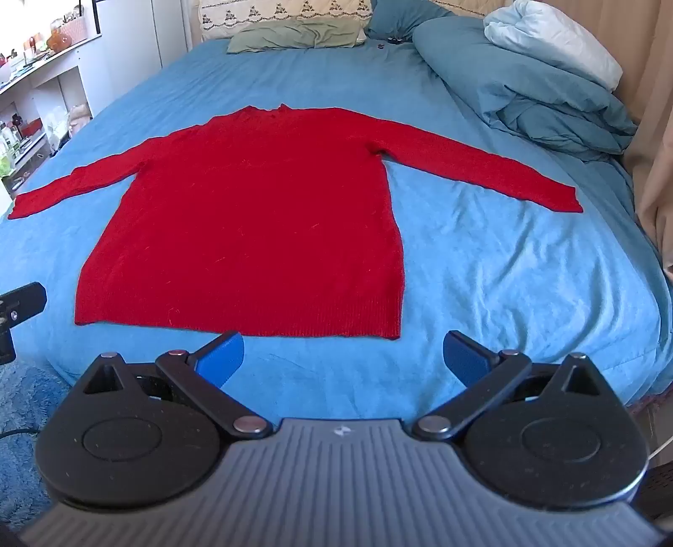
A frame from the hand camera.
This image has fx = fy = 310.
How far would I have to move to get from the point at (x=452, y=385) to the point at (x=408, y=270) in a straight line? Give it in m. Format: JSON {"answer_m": 0.147}
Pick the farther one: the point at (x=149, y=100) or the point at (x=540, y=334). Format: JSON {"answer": "point at (x=149, y=100)"}
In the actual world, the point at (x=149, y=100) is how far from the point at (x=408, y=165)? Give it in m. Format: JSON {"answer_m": 0.877}
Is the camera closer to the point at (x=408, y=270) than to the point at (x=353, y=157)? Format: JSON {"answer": true}
